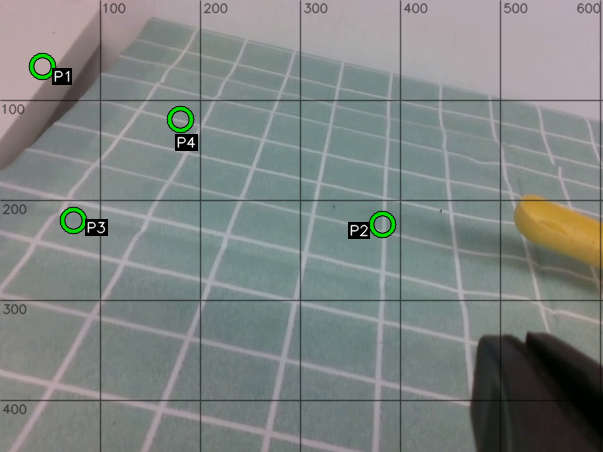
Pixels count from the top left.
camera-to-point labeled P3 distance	360 millimeters
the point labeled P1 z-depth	503 millimeters
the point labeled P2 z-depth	421 millimeters
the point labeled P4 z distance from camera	479 millimeters
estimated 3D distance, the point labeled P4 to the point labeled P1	137 millimeters
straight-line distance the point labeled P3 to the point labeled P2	213 millimeters
